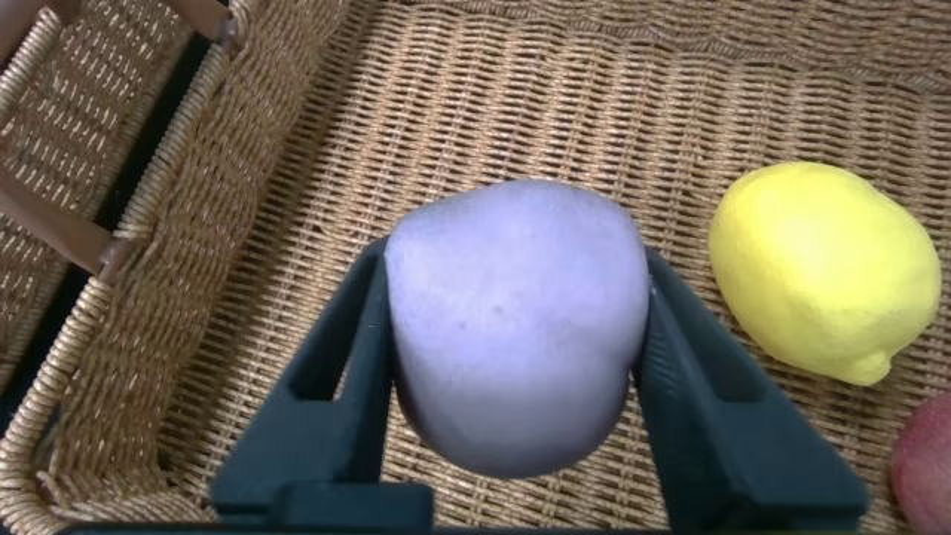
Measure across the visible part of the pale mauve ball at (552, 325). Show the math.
Real size ≈ 4.8 cm
Endpoints: (395, 340), (645, 317)
Size in pixels = √((645 − 395)² + (340 − 317)²) = 251 px
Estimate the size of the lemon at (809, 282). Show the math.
Real size ≈ 6.6 cm
Endpoints: (762, 347), (877, 190)
Size in pixels = √((877 − 762)² + (347 − 190)²) = 195 px
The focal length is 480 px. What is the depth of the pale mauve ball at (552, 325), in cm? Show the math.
Distance = focal length × real size / size in pixels = 480 × 4.8 / 251 = 9.2 cm
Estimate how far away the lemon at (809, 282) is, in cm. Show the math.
Distance = focal length × real size / size in pixels = 480 × 6.6 / 195 = 16.2 cm
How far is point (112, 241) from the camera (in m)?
0.179
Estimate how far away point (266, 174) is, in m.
0.246
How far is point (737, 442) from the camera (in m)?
0.067
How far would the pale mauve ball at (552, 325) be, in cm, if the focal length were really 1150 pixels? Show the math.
Distance = focal length × real size / size in pixels = 1150 × 4.8 / 251 = 22.0 cm
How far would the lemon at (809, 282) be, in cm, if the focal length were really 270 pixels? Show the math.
Distance = focal length × real size / size in pixels = 270 × 6.6 / 195 = 9.1 cm
